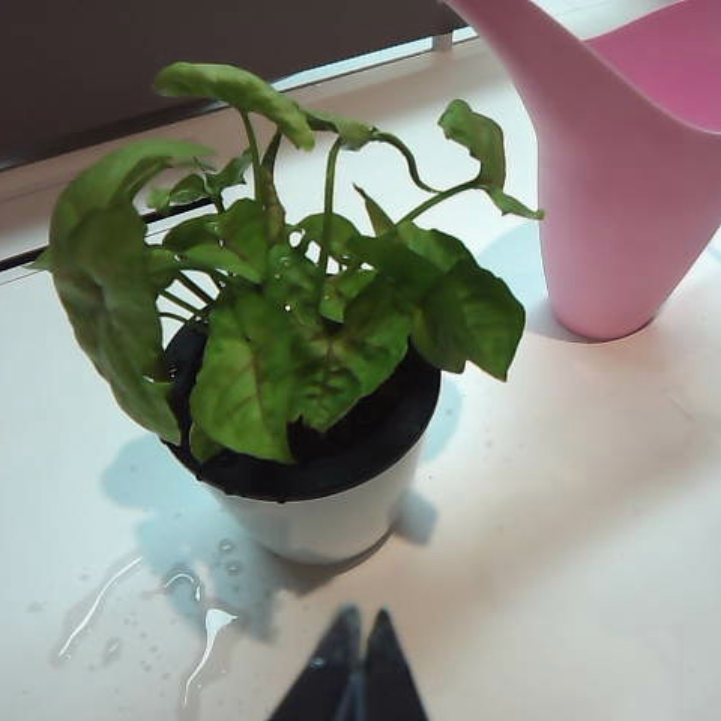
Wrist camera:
How far do I shift left or right to line up with the potted plant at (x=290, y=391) in centimeters? 3.7 cm left
Tool tip moves 6.8 cm along its heading. Still short of the potted plant afterwards? yep
